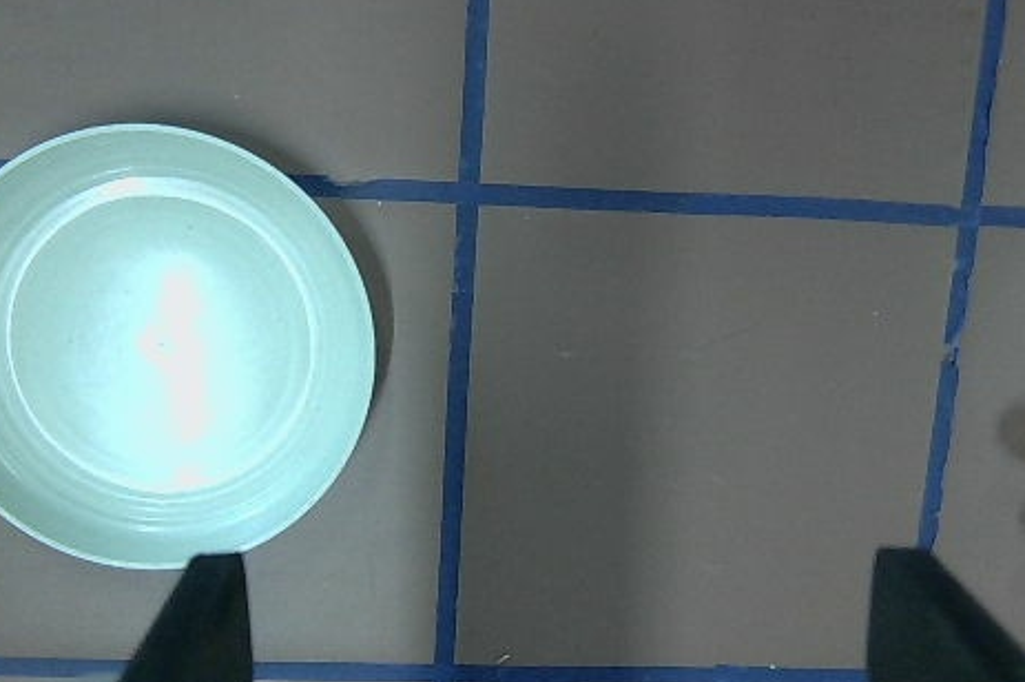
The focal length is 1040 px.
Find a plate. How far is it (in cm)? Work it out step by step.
Pixel: (145, 346)
Edge pixels: (146, 125), (146, 567)
Apparent size = 567 - 125 = 442 px
Real size ≈ 19.7 cm
Distance from the camera = focal length * real size / apparent size = 1040 * 19.7 / 442 = 46.4 cm
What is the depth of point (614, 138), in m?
0.469
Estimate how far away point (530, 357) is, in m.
0.485
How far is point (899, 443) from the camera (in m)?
0.505
